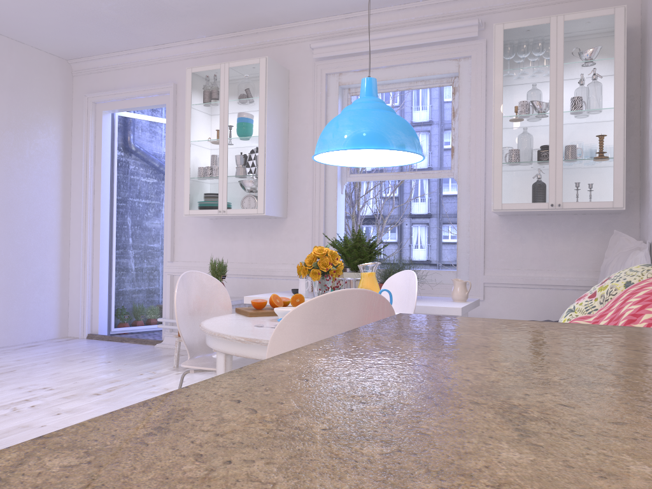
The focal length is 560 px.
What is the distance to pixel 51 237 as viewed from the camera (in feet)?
19.0

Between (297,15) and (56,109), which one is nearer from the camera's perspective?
(297,15)

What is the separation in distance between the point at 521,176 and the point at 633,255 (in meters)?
0.86

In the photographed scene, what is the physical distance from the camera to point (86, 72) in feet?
19.5

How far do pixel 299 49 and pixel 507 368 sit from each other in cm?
485

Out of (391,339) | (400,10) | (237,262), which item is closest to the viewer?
(391,339)

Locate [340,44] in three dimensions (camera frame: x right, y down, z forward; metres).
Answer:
(0.12, -1.67, 4.70)

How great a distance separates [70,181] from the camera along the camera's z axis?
603 centimetres

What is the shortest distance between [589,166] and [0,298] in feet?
16.9

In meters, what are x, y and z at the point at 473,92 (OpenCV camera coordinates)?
(1.14, -1.18, 4.36)

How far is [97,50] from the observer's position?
5673mm

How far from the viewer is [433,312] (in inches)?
135

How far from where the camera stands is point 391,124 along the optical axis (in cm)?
263

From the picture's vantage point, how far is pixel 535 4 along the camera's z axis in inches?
165

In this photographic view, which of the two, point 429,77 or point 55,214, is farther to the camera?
point 55,214

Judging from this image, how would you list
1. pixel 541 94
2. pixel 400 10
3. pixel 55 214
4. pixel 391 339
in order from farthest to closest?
pixel 55 214, pixel 400 10, pixel 541 94, pixel 391 339

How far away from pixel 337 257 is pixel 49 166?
429cm

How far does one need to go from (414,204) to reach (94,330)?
4443 millimetres

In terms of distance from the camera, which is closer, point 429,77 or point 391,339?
point 391,339

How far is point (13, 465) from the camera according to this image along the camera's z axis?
260mm

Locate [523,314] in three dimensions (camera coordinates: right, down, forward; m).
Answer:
(1.47, 0.52, 4.19)

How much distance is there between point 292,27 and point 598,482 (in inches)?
202

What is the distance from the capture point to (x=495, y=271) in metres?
4.27
